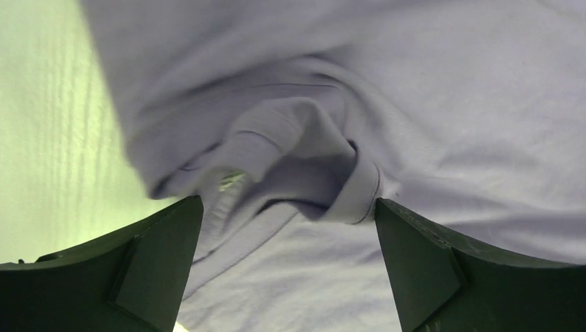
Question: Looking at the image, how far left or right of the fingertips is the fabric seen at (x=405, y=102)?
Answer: 66 mm to the right

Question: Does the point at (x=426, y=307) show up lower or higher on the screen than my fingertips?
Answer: lower

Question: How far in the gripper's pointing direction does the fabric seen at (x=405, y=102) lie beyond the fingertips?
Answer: 52 mm

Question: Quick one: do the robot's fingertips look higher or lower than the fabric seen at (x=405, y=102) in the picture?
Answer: lower

